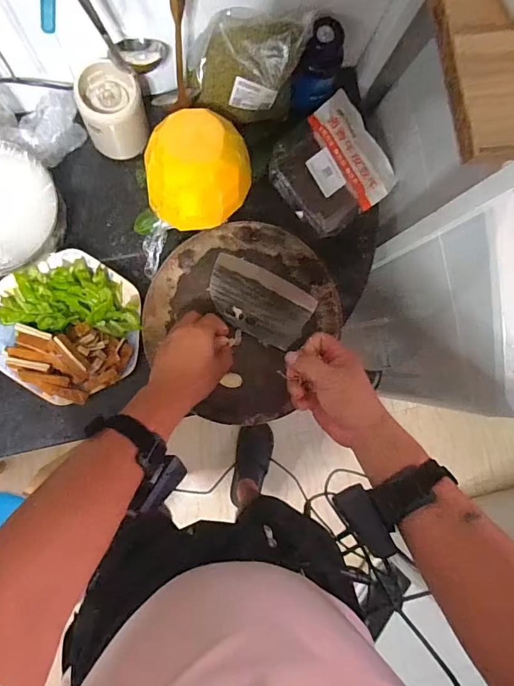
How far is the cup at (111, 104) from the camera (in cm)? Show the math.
Edges: (96, 60), (129, 160)
True size ≈ 14.1 cm
Apparent size = √((129 - 96)² + (160 - 60)²) = 105 px
Focal length ≈ 420 px
Distance from the camera = focal length × true size / apparent size = 420 × 14.1 / 105 = 56.4 cm
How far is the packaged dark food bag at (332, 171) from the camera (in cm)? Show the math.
Edges: (302, 121), (368, 210)
True size ≈ 17.2 cm
Apparent size = √((368 - 302)² + (210 - 121)²) = 111 px
Distance from the camera = focal length × true size / apparent size = 420 × 17.2 / 111 = 65.1 cm
